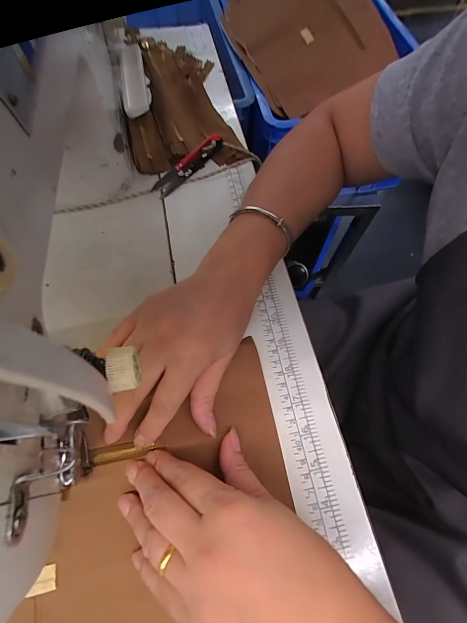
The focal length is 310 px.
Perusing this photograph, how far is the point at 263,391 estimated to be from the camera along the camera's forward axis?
0.875 ft

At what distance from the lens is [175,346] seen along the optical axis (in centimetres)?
20.7

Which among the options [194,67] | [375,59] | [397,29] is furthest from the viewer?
[375,59]

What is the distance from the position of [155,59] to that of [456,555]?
67.6 cm

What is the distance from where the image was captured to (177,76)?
0.41 metres

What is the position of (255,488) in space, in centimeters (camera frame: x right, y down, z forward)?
(1.5, 12.2, 21.6)

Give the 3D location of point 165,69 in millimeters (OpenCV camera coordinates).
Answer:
(-88, -312, 405)

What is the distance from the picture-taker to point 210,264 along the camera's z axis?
0.26 metres

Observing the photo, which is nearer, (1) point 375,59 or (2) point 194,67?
(2) point 194,67

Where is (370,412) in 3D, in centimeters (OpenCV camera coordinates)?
(17.8, 13.1, 40.8)

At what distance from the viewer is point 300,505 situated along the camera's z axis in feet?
0.76

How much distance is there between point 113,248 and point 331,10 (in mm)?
587

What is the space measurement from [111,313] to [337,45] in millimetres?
722

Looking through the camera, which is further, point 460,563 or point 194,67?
point 194,67

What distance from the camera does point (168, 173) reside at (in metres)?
0.36

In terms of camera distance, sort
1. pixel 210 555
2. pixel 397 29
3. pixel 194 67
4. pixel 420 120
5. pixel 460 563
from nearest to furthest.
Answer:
pixel 210 555 < pixel 420 120 < pixel 460 563 < pixel 194 67 < pixel 397 29

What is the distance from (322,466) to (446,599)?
24.2cm

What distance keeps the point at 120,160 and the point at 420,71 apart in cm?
27.5

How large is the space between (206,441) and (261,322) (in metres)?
0.11

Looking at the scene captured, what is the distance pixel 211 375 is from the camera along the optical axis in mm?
243

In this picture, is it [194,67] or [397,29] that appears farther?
[397,29]

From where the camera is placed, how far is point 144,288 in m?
0.31

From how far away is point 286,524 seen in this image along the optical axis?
0.602ft
